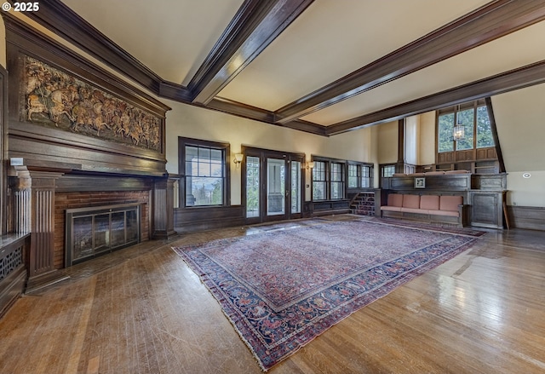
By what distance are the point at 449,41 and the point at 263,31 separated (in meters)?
2.73

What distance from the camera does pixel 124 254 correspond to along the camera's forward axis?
361 centimetres

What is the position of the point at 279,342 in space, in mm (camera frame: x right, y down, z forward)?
(53, 1151, 1602)

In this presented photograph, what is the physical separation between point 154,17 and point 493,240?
7431mm

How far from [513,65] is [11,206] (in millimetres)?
7896

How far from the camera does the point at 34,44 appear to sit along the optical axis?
2.65 m

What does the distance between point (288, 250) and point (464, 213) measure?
584cm

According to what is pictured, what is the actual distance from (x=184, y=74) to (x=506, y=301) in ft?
19.3

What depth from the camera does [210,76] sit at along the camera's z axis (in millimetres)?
4117

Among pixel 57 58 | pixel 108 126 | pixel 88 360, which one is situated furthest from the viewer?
pixel 108 126

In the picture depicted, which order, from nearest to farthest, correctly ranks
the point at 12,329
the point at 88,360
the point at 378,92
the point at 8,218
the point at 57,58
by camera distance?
the point at 88,360 < the point at 12,329 < the point at 8,218 < the point at 57,58 < the point at 378,92

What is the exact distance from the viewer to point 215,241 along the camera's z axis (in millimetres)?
4449

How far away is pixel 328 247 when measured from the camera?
4062 mm

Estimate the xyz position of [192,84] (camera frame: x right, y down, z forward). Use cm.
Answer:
(-179, -228, 483)

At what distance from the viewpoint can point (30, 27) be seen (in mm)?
2578

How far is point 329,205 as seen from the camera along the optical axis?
858 centimetres

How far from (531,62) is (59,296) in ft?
25.7

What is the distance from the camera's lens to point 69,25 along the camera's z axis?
9.59 feet

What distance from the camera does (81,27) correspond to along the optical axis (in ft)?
9.93

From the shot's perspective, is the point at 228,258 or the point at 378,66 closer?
the point at 228,258

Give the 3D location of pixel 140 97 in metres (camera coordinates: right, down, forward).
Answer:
(-2.53, -1.71, 4.14)

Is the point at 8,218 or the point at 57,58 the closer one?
the point at 8,218

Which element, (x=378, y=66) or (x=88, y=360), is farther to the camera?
(x=378, y=66)
